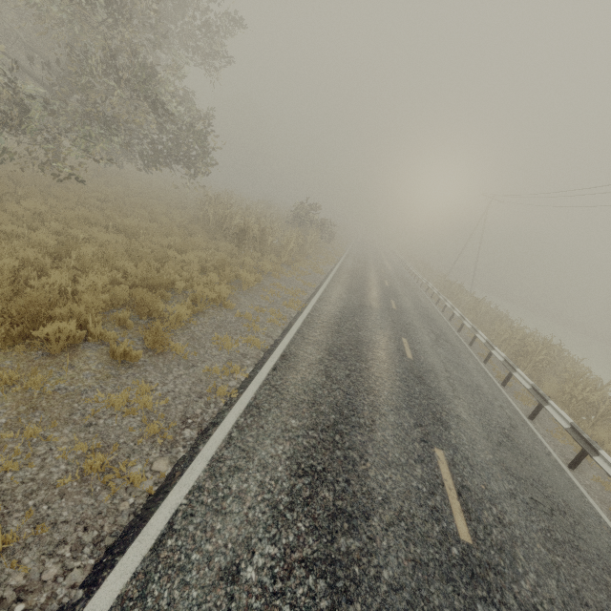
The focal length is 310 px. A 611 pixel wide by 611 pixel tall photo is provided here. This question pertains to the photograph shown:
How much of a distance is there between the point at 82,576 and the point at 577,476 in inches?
385

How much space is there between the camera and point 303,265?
1775 centimetres

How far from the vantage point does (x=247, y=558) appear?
9.95 ft

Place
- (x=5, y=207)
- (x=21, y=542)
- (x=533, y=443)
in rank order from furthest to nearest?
(x=5, y=207)
(x=533, y=443)
(x=21, y=542)

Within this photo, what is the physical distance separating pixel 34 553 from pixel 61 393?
2.06 m

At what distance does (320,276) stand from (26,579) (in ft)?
49.8

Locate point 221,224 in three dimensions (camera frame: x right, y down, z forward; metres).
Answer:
(-4.24, -4.10, 15.52)

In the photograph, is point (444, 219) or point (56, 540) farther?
point (444, 219)

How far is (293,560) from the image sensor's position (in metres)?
3.14

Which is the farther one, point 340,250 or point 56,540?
point 340,250

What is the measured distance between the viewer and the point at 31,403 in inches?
154

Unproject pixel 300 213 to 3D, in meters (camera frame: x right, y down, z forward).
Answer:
(-0.44, -7.69, 25.50)

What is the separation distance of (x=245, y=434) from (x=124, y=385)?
2.06 m

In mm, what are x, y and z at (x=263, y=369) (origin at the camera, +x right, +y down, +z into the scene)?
(-869, 1318, 6246)

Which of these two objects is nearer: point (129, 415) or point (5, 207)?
point (129, 415)

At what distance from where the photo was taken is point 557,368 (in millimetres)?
14898

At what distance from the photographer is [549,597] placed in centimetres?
381

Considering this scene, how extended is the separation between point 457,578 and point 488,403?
20.7 feet

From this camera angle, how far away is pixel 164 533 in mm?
3008

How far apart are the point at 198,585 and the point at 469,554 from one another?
3.37 metres

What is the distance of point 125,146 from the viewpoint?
42.5 ft

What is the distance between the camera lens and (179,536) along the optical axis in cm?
302

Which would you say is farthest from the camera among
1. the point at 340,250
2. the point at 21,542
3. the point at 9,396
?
the point at 340,250
